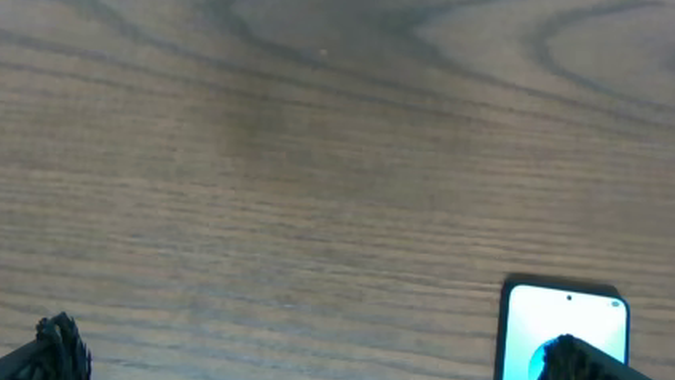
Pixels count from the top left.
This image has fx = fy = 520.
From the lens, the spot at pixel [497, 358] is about 30.0 centimetres away.
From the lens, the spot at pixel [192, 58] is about 30.2 centimetres away.
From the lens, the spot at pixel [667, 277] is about 32.6 centimetres away.
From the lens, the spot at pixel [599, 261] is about 32.1 centimetres away.
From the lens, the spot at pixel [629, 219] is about 32.8 centimetres away.
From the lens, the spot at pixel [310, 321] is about 28.9 centimetres away.
